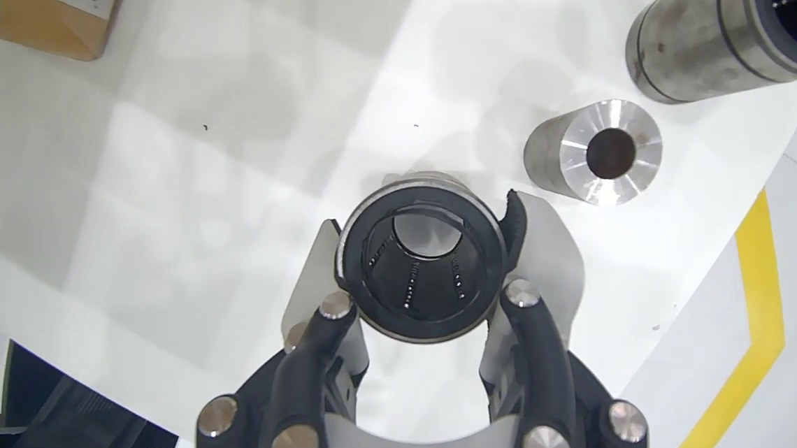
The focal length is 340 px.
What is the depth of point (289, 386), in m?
0.070
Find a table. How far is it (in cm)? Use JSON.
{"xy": [279, 75], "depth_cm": 16.0}
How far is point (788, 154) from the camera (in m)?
0.720
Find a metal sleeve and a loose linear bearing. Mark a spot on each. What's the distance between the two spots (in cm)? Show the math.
Metal sleeve: at (596, 152), depth: about 12.1 cm
Loose linear bearing: at (707, 40), depth: about 10.6 cm
Offset in the image plane: about 5.0 cm
Depth offset = 12.1 - 10.6 = 1.5 cm
Distance = sqrt(offset in the image plane^2 + depth offset^2) = sqrt(5.0^2 + 1.5^2) = 5.2 cm
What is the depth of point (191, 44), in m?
0.158
